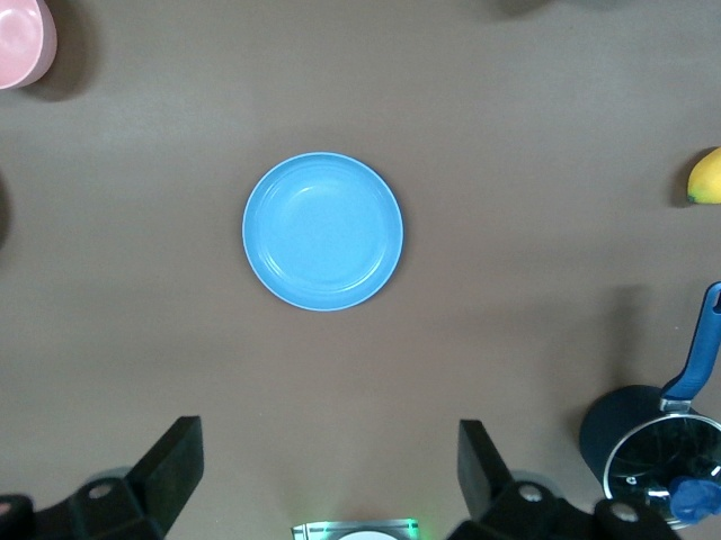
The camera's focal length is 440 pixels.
How wide does the blue plate measure? The blue plate is roughly 7.7 inches across.
Estimate the distance from the camera to the blue plate. The distance between the lens and the blue plate is 21.6 inches.
